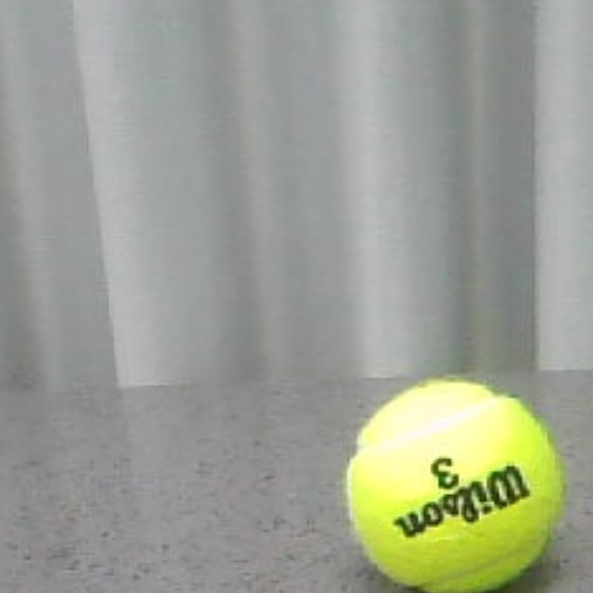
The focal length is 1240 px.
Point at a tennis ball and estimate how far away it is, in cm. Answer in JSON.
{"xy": [457, 487], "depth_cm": 36.4}
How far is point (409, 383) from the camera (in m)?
0.655
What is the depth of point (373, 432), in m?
0.387
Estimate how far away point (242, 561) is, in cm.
43.5
